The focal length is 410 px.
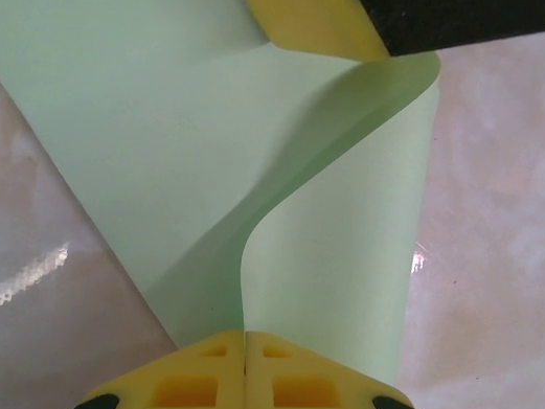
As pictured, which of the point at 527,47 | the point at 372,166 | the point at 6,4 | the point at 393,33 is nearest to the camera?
the point at 393,33

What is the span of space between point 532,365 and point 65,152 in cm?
14.7

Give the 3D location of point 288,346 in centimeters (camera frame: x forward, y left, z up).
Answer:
(8.2, -0.3, -2.8)

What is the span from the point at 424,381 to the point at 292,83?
90 millimetres

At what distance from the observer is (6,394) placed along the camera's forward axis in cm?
8.4

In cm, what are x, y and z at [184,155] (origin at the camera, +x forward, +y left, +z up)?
(9.6, 2.1, 1.2)

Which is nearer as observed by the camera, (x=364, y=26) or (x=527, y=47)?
(x=364, y=26)

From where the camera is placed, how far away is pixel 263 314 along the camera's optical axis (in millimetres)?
100

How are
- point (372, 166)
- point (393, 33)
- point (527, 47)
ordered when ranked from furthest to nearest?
point (527, 47)
point (372, 166)
point (393, 33)

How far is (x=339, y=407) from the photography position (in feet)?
0.213

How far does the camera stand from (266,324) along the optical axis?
100 mm

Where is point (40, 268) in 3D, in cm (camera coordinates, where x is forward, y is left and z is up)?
(8.6, 5.1, -1.4)

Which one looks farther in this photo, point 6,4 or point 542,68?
point 542,68

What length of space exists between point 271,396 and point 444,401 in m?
0.079

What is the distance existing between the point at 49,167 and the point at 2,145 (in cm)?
1.0

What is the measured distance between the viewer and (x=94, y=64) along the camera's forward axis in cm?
9.0

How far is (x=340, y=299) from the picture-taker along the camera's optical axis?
0.105 meters

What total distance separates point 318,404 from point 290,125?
2.51 inches

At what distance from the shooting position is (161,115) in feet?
0.310

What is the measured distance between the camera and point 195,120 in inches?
3.82

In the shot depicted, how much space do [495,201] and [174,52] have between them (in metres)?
0.101

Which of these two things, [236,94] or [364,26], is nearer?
[364,26]

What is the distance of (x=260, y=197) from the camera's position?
10.3 centimetres
